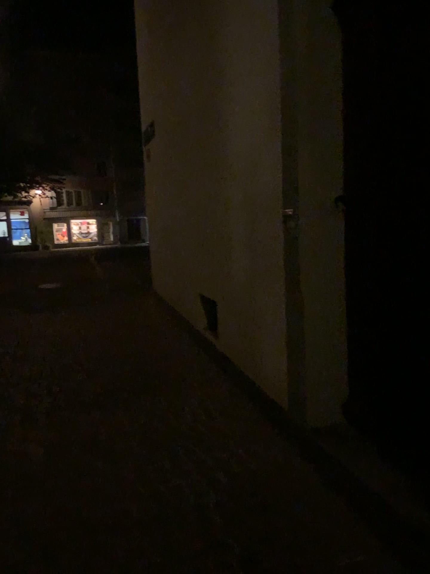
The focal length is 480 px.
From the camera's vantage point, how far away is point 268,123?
283 centimetres

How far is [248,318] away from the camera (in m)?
3.47

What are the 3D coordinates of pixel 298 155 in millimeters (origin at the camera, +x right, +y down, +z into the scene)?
(445, -667, 2527)

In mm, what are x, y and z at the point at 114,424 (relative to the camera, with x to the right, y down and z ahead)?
(-681, 976, 3254)

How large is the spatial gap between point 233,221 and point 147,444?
5.63 feet

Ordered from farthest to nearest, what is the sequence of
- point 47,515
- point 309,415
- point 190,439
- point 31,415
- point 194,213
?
point 194,213
point 31,415
point 190,439
point 309,415
point 47,515

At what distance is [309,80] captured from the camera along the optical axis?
8.13 feet

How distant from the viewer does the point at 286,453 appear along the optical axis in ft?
9.14

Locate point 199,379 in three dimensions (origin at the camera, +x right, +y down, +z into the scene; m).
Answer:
(-0.12, 0.82, 4.00)

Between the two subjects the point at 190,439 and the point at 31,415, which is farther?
the point at 31,415

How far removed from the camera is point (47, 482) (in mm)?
2617

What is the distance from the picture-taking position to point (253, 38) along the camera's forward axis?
293 centimetres

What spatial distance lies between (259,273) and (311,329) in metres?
0.64

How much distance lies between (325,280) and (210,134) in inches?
77.2

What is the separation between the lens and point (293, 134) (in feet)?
8.30

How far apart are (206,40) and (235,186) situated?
1325mm

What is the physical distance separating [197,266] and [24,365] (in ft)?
6.31

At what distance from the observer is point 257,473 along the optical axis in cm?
260

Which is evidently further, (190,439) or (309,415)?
(190,439)

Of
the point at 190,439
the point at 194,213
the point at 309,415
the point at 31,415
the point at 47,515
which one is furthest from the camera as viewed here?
the point at 194,213

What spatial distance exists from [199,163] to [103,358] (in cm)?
208

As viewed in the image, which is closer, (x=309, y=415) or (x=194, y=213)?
(x=309, y=415)

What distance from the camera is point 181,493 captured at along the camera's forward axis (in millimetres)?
2461
